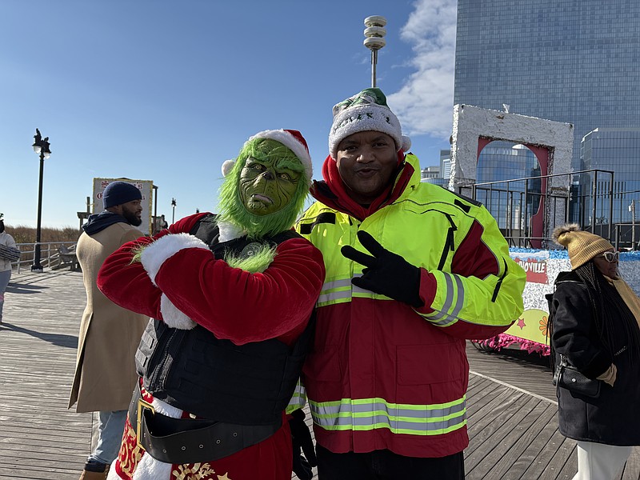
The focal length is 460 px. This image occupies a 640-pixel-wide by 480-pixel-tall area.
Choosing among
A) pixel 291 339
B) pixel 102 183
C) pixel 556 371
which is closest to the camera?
pixel 291 339

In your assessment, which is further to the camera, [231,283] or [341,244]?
[341,244]

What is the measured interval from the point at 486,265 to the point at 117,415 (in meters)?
2.28

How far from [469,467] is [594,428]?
1.03 meters

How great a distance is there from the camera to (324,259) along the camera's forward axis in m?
1.65

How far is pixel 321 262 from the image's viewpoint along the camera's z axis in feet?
4.86

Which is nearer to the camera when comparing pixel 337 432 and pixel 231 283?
pixel 231 283

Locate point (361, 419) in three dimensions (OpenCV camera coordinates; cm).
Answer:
(14, 59, 153)

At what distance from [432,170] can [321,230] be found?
79.4 meters

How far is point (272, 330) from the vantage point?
1.26 metres

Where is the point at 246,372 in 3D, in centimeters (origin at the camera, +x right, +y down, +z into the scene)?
(-21, 39, 136)

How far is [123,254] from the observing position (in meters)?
1.55

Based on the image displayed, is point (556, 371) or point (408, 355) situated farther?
point (556, 371)

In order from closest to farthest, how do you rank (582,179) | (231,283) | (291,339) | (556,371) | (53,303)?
(231,283)
(291,339)
(556,371)
(53,303)
(582,179)

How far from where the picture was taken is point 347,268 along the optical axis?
160 centimetres

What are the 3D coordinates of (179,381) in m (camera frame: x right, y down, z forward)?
(-0.41, 0.41, 1.35)

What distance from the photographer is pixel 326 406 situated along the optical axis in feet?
5.23

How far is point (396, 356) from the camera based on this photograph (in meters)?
1.51

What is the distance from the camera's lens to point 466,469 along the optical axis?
10.0ft

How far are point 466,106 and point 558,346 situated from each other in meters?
7.47

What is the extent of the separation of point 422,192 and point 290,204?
0.49m

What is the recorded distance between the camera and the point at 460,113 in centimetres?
894

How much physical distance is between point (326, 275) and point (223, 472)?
690 millimetres
